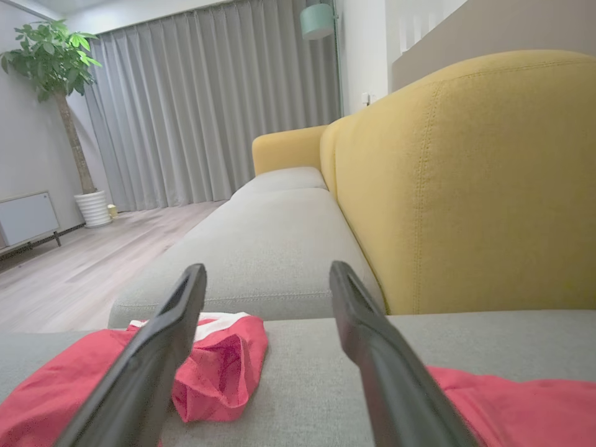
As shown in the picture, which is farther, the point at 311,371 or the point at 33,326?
the point at 33,326

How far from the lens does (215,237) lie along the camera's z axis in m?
0.82

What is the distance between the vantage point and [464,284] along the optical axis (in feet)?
1.56

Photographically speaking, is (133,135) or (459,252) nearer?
(459,252)

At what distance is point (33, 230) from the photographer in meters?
2.18

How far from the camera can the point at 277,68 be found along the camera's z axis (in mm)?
3477

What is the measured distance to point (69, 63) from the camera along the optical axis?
8.808 ft

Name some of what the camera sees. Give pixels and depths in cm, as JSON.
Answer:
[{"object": "garment", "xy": [226, 366], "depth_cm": 27.4}, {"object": "potted plant", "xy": [53, 62], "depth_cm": 261.6}]

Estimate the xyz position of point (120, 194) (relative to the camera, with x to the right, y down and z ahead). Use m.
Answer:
(-2.312, -0.392, 3.788)

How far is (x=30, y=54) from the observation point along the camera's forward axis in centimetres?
250.3

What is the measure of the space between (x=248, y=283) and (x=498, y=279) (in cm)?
40.0

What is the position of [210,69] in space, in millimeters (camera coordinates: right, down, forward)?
(-989, -1728, 3466)

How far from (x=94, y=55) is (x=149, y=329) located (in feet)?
14.77

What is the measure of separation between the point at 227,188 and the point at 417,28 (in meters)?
2.67

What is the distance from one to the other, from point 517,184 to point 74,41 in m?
3.76

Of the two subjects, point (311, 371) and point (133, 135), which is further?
point (133, 135)

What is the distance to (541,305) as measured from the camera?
478 millimetres

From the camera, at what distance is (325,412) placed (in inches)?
9.38
